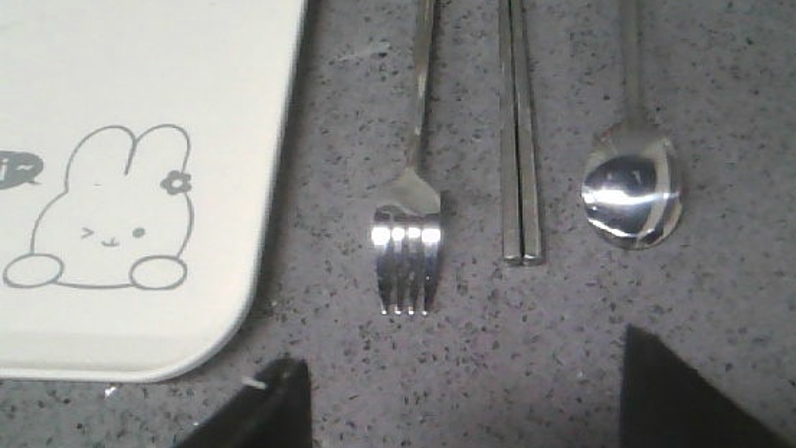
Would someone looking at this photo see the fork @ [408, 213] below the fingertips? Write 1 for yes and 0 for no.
0.
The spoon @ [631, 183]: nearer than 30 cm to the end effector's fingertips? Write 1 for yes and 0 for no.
1
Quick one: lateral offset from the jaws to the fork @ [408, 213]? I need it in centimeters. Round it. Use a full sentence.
For the fingers to line up with the fork @ [408, 213], the hand should shift 2 cm left.
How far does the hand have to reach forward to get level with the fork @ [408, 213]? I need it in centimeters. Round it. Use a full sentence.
The approach depth from the fingertips to the fork @ [408, 213] is about 15 cm.
